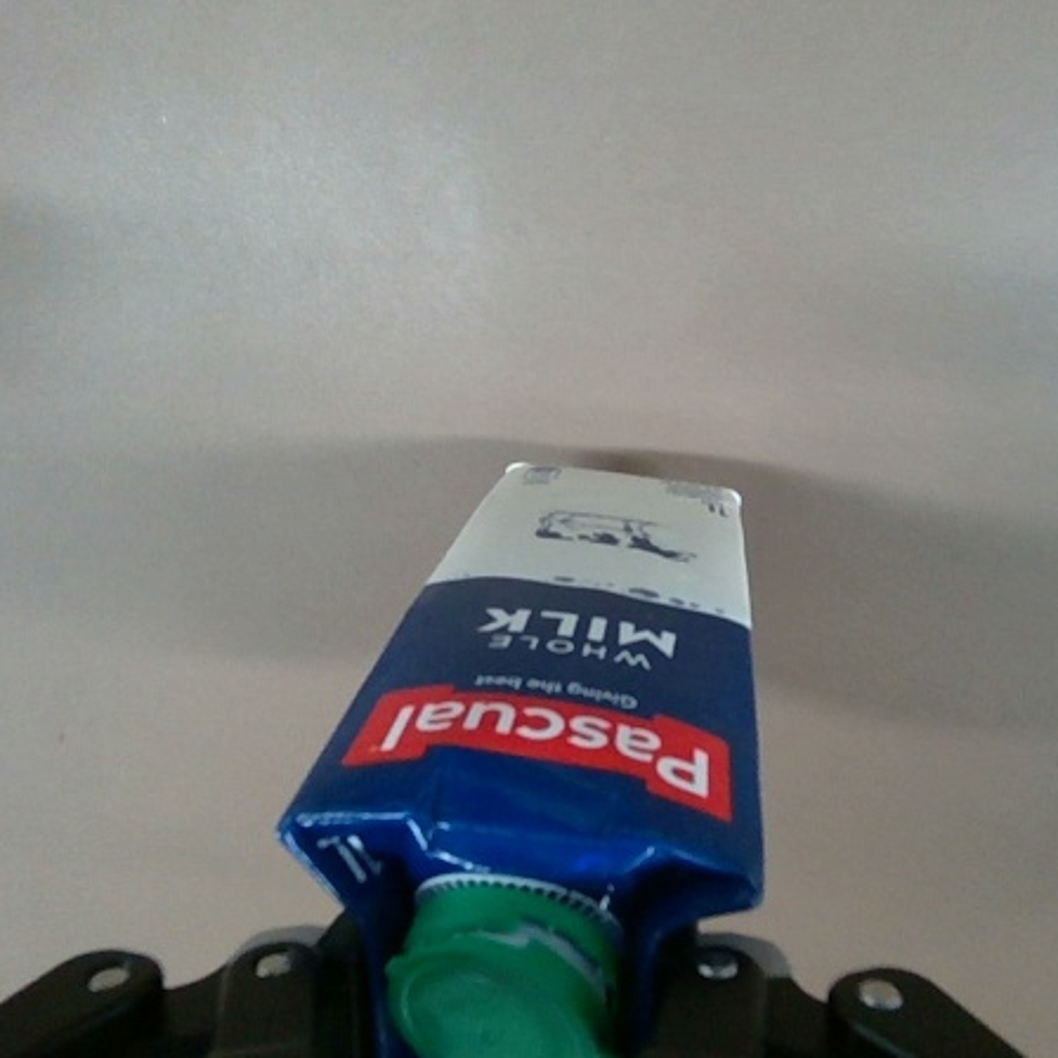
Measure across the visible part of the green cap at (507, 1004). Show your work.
Actual size ≈ 2.9 cm
Opposite edges: (390, 1004), (610, 1004)
Size in the image = 610 − 390 = 220 px
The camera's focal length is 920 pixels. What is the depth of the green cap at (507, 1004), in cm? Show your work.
Distance from the camera = focal length × actual size ÷ size in the image = 920 × 2.9 ÷ 220 = 12.1 cm
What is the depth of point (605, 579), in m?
0.19
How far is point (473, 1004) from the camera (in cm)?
11.9
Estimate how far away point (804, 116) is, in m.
0.30
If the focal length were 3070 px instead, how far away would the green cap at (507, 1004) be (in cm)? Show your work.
Distance from the camera = focal length × actual size ÷ size in the image = 3070 × 2.9 ÷ 220 = 40.5 cm
